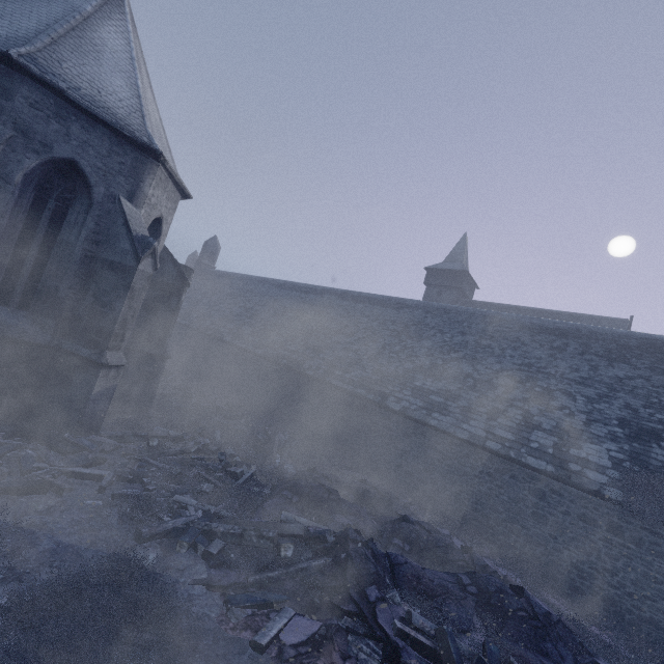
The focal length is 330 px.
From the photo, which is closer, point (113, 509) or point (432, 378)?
point (113, 509)

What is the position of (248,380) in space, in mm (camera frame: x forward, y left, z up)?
(19016, 4784, -2763)

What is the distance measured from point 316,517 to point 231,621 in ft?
11.1

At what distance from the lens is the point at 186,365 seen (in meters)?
23.5

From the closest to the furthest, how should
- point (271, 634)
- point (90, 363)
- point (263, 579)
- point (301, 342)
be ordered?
1. point (271, 634)
2. point (263, 579)
3. point (90, 363)
4. point (301, 342)

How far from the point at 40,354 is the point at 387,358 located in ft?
41.4

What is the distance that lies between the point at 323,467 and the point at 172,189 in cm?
1042

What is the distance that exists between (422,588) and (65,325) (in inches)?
383

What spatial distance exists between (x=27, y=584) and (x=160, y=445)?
195 inches

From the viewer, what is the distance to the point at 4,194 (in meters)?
6.65

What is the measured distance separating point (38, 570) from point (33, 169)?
24.5ft

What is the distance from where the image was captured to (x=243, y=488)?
7.92 metres

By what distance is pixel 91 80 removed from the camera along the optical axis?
7.70 meters

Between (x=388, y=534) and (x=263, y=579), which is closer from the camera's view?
(x=263, y=579)

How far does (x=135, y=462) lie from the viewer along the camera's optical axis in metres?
8.03

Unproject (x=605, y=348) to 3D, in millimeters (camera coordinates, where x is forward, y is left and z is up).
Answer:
(13773, -11342, -667)

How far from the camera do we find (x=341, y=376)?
50.9 feet

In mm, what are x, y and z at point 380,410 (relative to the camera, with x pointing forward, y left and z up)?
(13531, -1966, -3193)

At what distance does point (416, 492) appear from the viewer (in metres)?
11.8

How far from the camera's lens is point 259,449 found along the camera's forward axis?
11.5m

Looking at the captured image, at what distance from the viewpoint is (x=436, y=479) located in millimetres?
11555

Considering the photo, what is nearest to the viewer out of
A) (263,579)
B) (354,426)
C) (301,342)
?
(263,579)
